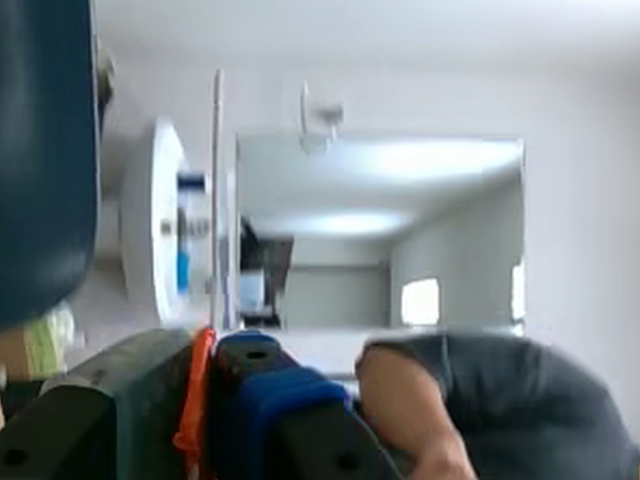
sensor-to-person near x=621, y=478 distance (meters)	1.10
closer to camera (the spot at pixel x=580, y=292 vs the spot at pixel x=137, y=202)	spot at pixel x=137, y=202
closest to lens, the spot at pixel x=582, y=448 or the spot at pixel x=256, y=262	spot at pixel x=582, y=448
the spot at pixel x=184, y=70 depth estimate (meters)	2.71
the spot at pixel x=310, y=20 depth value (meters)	2.41
